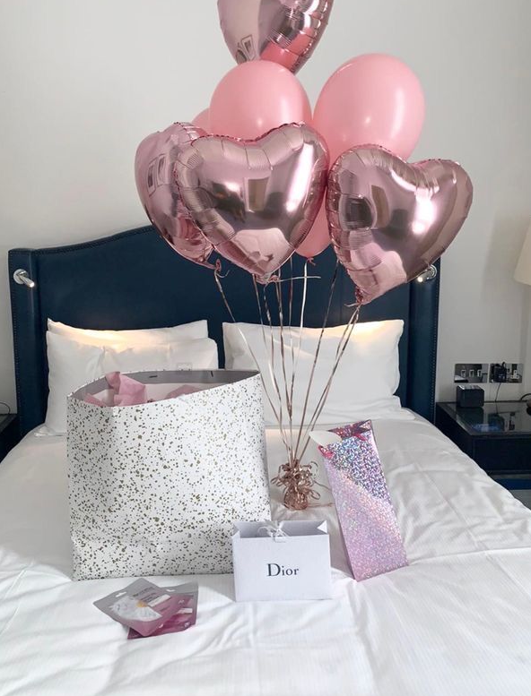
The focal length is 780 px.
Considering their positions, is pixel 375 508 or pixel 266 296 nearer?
pixel 375 508

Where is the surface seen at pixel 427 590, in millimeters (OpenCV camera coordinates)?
(305, 459, 1489)

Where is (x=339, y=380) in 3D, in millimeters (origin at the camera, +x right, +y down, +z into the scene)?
(248, 108, 2633)

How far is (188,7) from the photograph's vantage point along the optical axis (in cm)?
273

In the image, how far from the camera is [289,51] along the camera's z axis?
5.92ft

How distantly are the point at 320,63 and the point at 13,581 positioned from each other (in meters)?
2.05

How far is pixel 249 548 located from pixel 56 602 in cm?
39

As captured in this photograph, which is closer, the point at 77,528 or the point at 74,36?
the point at 77,528

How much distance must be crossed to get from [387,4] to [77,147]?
1.22 m

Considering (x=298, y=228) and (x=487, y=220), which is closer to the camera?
(x=298, y=228)

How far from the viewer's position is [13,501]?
6.55ft

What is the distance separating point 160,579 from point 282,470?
20.0 inches

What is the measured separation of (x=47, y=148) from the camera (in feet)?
9.17

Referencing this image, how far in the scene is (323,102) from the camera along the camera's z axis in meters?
1.73

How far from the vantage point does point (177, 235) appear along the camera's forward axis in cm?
180

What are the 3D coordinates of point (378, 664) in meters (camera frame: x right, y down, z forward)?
(0.18, 0.51, 1.28)

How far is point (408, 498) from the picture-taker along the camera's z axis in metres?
1.93

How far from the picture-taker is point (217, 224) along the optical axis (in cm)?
157

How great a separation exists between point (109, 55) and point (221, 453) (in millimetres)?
1775

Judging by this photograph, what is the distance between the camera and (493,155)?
289 cm

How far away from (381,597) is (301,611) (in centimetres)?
15
